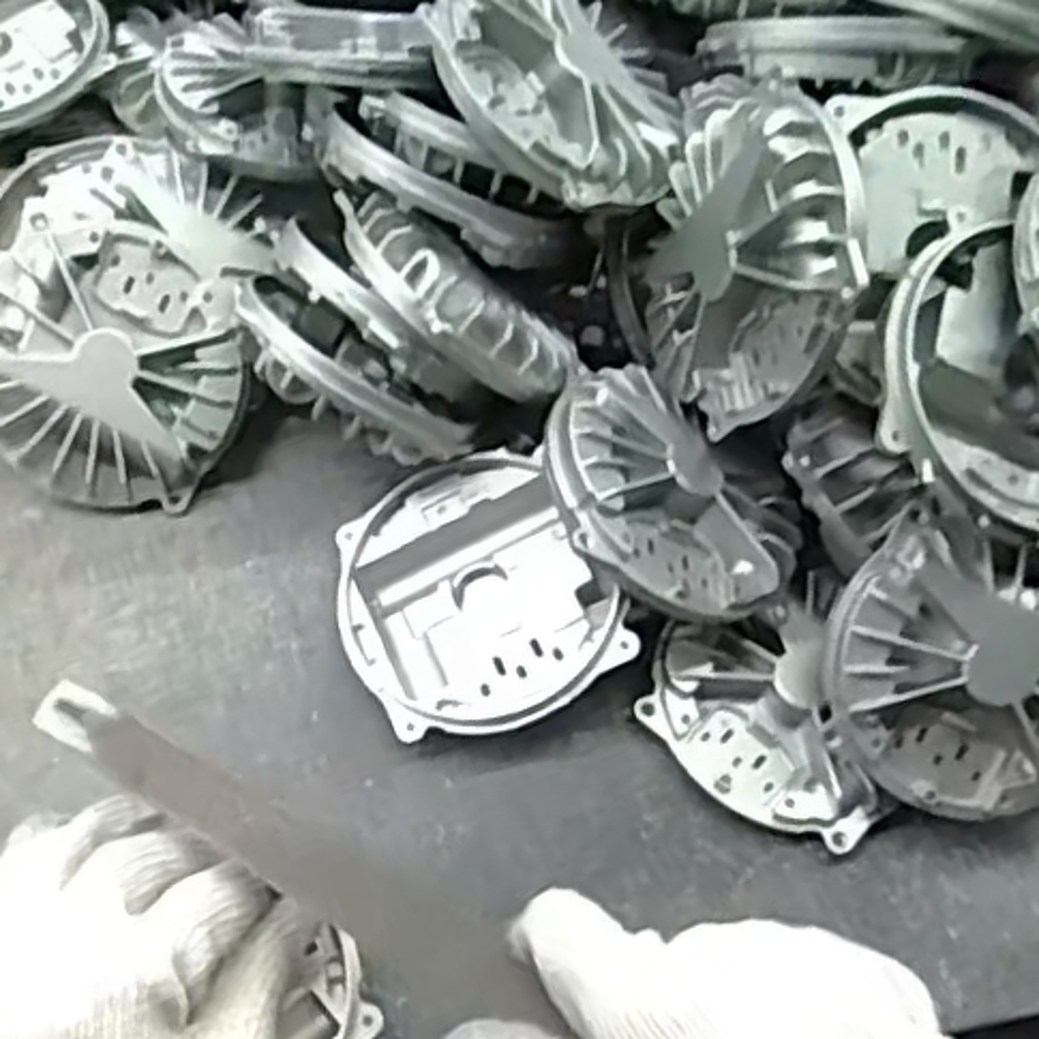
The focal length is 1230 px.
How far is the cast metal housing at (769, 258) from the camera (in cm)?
43.2
